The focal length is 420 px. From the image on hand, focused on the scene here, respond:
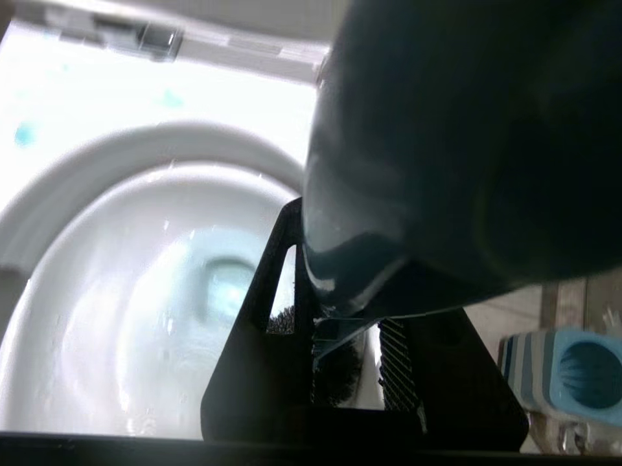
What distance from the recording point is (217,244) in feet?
1.51

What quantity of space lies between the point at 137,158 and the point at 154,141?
0.085 feet

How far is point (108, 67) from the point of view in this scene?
0.33 metres

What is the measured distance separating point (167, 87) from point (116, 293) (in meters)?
0.21

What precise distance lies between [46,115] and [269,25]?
7.38 inches

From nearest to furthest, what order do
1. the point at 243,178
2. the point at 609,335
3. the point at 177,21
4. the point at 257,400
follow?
the point at 257,400 < the point at 177,21 < the point at 243,178 < the point at 609,335

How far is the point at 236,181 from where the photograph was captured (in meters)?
0.38

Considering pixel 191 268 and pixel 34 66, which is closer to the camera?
pixel 34 66

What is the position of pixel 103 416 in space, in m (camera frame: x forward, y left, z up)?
(0.381, 0.194, -0.171)

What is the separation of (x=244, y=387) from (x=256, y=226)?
0.36 m

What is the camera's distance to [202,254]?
0.46 metres

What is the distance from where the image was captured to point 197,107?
12.63 inches

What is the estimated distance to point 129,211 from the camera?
38.0 cm

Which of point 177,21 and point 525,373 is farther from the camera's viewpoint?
point 525,373

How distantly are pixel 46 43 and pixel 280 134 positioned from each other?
0.21m

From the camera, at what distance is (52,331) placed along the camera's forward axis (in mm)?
361

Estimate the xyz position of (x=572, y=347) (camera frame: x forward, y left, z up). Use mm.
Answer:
(512, -322, -142)

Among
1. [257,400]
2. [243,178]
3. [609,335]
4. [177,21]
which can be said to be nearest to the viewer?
[257,400]

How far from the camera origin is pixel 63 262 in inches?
14.09

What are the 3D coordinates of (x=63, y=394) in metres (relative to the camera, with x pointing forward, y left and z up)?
(0.363, 0.221, -0.144)

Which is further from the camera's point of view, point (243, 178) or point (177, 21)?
point (243, 178)

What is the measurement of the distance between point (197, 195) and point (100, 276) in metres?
0.12

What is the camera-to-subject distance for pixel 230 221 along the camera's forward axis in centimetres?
42.9
